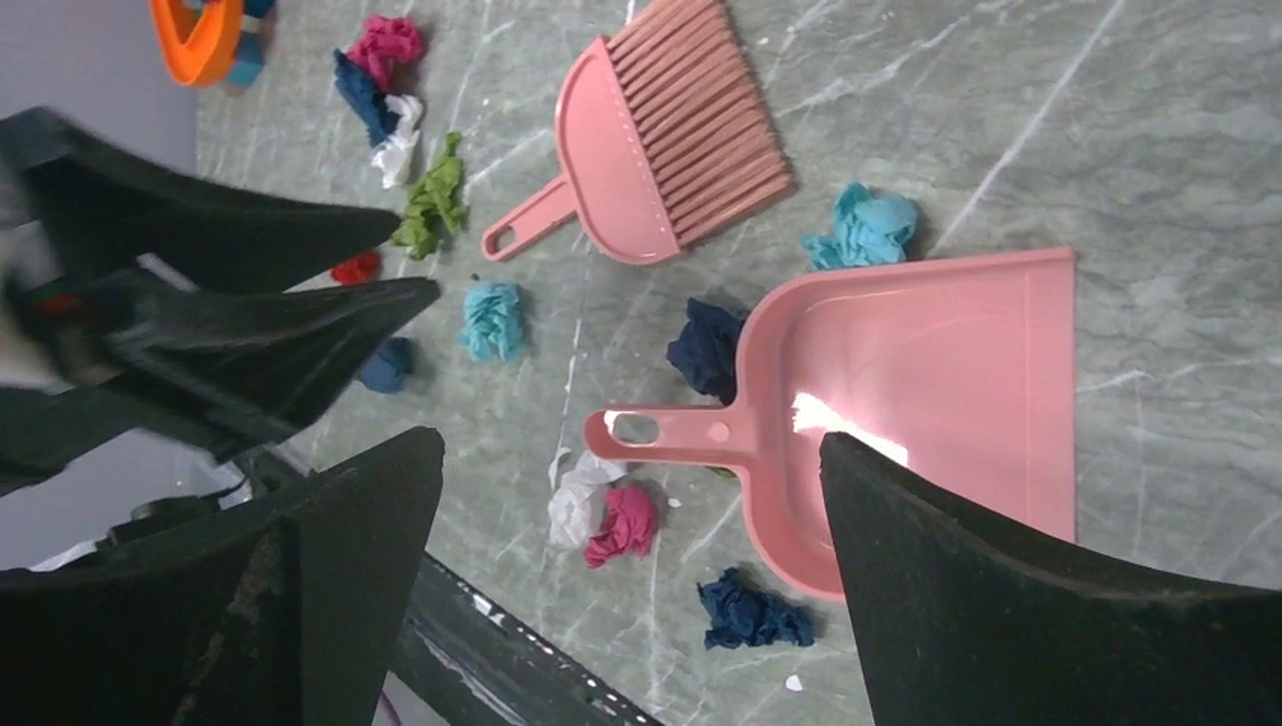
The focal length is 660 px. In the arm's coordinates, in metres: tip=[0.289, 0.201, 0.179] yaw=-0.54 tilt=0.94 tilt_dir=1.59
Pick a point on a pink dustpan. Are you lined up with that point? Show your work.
Pink dustpan: pixel (924, 394)
Where the gripper would land if lowered vertically: (868, 367)
Gap right in the picture ~ 0.023 m
Gap up in the picture ~ -0.009 m
Picture right, in the arm's axes = (cos(yaw), sin(yaw)) = (cos(-0.54), sin(-0.54)) = (0.858, -0.514)
Picture up, in the arm's axes = (-sin(yaw), cos(yaw)) = (0.514, 0.858)
Move = gap right * picture right + gap up * picture up = 0.023 * (0.858, -0.514) + (-0.009) * (0.514, 0.858) = (0.015, -0.020) m
Goal = tip + move = (0.289, 0.201) + (0.015, -0.020) = (0.304, 0.181) m
Length of the move = sqrt(0.015**2 + (-0.020)**2) = 0.025 m
Lined up (within 0.02 m)? 0.025 >= 0.02, so no
